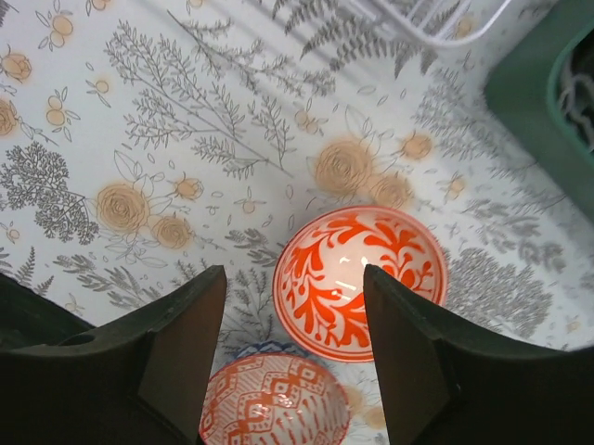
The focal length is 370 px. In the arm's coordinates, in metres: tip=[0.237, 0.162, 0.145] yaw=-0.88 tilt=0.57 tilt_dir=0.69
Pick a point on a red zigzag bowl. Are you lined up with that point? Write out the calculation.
Red zigzag bowl: at (276, 402)
Spot straight below the gripper: (296, 199)
Offset right in the picture: about -0.014 m
Offset up in the picture: about -0.132 m
Picture right, in the arm's axes = (cos(yaw), sin(yaw)) = (cos(-0.88), sin(-0.88)) = (0.637, -0.771)
Picture up, in the arm's axes = (-sin(yaw), cos(yaw)) = (0.771, 0.637)
Move = offset right * picture right + offset up * picture up = -0.014 * (0.637, -0.771) + (-0.132) * (0.771, 0.637) = (-0.111, -0.073) m
Target = tip + move = (0.237, 0.162) + (-0.111, -0.073) = (0.126, 0.089) m
Length of the move = sqrt((-0.111)^2 + (-0.073)^2) = 0.133 m
Lined up (within 0.02 m)? 0.133 >= 0.02, so no
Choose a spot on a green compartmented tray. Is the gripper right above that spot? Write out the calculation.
Green compartmented tray: at (548, 102)
Spot straight below the gripper: (296, 199)
Offset right in the picture: about 0.126 m
Offset up in the picture: about 0.067 m
Picture right, in the arm's axes = (cos(yaw), sin(yaw)) = (cos(-0.88), sin(-0.88)) = (0.637, -0.771)
Picture up, in the arm's axes = (-sin(yaw), cos(yaw)) = (0.771, 0.637)
Move = offset right * picture right + offset up * picture up = 0.126 * (0.637, -0.771) + 0.067 * (0.771, 0.637) = (0.132, -0.054) m
Target = tip + move = (0.237, 0.162) + (0.132, -0.054) = (0.369, 0.108) m
Length of the move = sqrt(0.132^2 + (-0.054)^2) = 0.143 m
Lined up (within 0.02 m)? 0.143 >= 0.02, so no
